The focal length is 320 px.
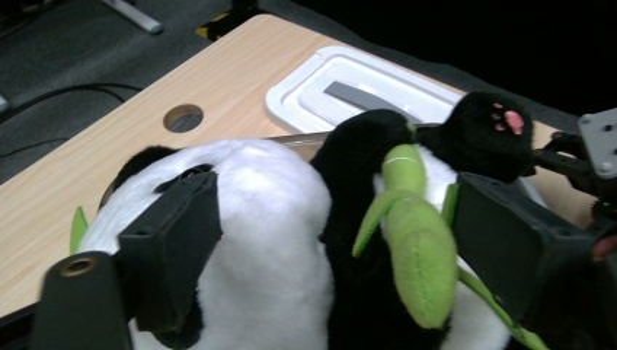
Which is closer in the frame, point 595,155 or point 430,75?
point 595,155

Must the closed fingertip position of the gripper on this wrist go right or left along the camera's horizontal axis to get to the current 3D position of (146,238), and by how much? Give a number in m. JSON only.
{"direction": "left", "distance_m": 0.042}

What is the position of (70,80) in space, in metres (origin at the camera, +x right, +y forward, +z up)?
(-1.065, 1.401, 0.421)

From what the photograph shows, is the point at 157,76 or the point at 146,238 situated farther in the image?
the point at 157,76

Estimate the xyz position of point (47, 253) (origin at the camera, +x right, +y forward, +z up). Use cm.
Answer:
(-24.5, 29.4, -7.3)

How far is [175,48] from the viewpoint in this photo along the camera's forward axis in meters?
1.53

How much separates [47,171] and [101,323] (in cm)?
39.4

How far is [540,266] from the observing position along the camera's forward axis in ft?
0.21

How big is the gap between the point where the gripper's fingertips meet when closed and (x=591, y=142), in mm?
213

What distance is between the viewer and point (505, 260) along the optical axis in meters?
0.07

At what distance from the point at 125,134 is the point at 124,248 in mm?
366

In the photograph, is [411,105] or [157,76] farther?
[157,76]

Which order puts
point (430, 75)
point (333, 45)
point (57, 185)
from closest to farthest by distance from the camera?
point (57, 185) < point (333, 45) < point (430, 75)

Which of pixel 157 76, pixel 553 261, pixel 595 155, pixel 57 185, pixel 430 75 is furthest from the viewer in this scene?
pixel 157 76

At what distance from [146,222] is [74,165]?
1.185 ft

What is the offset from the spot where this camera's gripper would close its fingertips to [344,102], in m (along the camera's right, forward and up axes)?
(0.035, 0.283, 0.098)

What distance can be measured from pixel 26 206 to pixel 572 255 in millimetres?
429

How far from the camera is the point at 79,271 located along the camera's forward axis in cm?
6.0

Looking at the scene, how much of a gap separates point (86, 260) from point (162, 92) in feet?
1.33

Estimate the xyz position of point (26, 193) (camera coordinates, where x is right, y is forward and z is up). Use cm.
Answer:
(-29.7, 33.0, -1.9)

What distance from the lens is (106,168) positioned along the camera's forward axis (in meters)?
0.35

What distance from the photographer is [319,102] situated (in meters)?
0.40

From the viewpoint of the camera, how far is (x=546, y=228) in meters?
0.07

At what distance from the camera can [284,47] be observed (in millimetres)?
474

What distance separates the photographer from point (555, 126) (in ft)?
3.60

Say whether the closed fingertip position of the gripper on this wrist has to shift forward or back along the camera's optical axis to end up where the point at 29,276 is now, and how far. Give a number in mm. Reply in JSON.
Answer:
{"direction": "forward", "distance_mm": 168}

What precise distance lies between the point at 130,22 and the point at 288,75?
1.67 m
